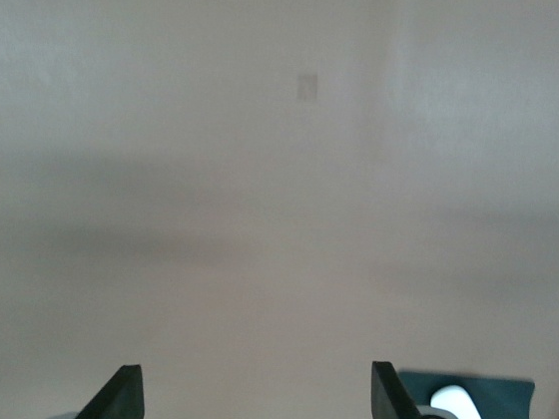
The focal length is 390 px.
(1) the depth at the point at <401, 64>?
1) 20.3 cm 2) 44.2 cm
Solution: 2
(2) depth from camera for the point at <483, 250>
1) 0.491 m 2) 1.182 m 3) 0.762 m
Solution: 1
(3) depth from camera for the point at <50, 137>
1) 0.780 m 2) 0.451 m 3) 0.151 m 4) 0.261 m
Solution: 2
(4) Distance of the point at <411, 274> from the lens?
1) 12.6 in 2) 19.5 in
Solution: 2
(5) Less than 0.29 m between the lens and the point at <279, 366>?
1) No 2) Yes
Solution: 1
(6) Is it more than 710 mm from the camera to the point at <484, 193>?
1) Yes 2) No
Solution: 2
